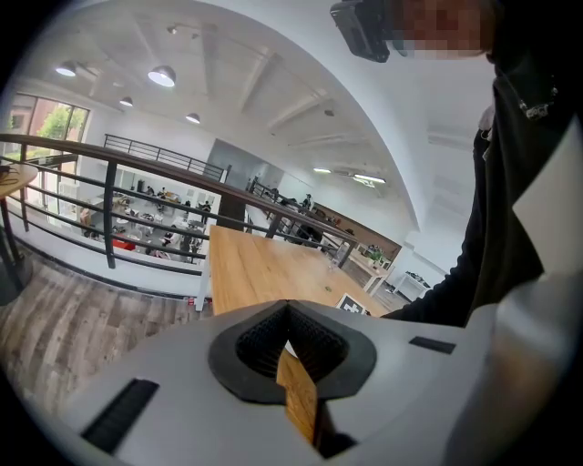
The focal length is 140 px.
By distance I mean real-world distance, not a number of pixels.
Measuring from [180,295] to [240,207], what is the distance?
501.7cm

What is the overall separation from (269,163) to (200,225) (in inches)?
143.06

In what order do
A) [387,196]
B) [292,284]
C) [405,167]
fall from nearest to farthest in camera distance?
[292,284], [405,167], [387,196]

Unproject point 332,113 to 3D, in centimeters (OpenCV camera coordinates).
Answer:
(76.2, -216.4, 191.5)

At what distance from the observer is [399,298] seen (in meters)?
2.852

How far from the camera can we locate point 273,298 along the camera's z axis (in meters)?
0.500

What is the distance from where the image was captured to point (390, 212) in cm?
377.7

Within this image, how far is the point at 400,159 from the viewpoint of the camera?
4.017 ft

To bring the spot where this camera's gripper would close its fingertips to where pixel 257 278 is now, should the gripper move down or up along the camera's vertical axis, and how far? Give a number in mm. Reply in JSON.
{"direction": "down", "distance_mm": 126}

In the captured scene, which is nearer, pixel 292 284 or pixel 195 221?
pixel 292 284

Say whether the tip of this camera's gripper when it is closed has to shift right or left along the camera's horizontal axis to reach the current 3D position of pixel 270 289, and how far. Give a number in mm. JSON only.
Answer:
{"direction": "left", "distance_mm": 83}

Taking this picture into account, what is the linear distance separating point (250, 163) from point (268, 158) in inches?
29.85

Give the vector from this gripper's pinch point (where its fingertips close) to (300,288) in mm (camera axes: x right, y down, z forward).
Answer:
(46, 196, 521)

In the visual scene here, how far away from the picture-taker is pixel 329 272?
888mm

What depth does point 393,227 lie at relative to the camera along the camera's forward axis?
365.9cm

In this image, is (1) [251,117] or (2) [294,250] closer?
(2) [294,250]

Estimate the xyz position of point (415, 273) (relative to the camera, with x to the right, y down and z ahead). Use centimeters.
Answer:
(340.7, 102.0, 288.1)

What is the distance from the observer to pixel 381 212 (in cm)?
400.8

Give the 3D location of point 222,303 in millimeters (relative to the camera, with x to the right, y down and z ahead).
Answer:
(-199, 205, 370)

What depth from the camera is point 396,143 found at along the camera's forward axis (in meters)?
1.097

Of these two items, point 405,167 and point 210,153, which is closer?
point 405,167

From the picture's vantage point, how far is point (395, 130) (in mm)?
1025

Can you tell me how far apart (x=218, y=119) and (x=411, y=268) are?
7.672 meters

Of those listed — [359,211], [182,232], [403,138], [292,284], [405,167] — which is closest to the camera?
[292,284]

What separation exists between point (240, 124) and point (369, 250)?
6201 mm

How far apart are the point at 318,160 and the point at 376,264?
4.957 meters

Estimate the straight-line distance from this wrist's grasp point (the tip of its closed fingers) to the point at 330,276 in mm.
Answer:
806
